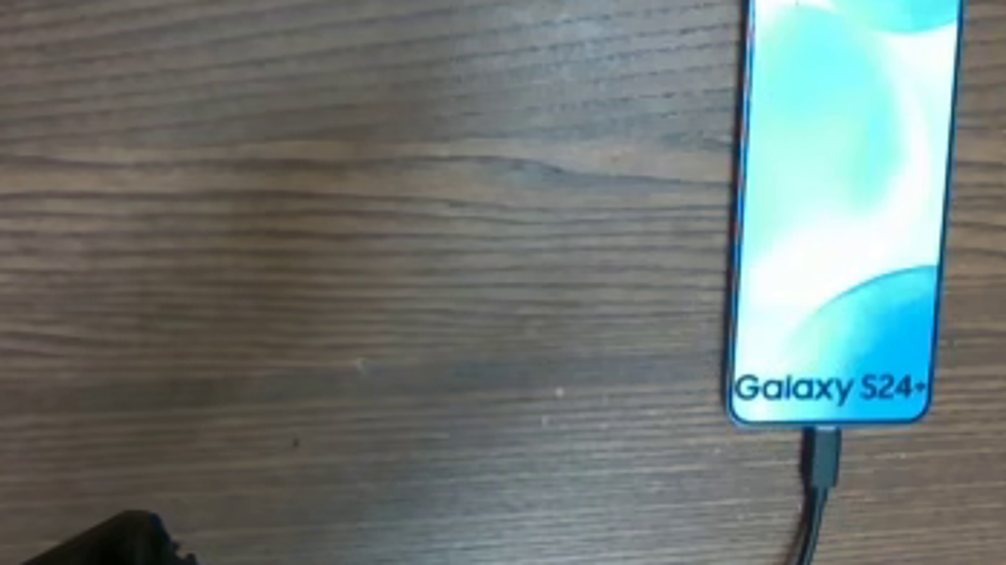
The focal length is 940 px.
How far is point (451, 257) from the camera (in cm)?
30.4
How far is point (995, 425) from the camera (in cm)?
34.9
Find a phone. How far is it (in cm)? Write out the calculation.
Position in the image: (854, 21)
Endpoints: (738, 188), (948, 202)
Apparent size = sqrt((948 - 738)**2 + (202 - 188)**2) = 210 px
True size ~ 7.5 cm
Distance from the camera = focal length * true size / apparent size = 940 * 7.5 / 210 = 33.6 cm
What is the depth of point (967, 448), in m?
0.348
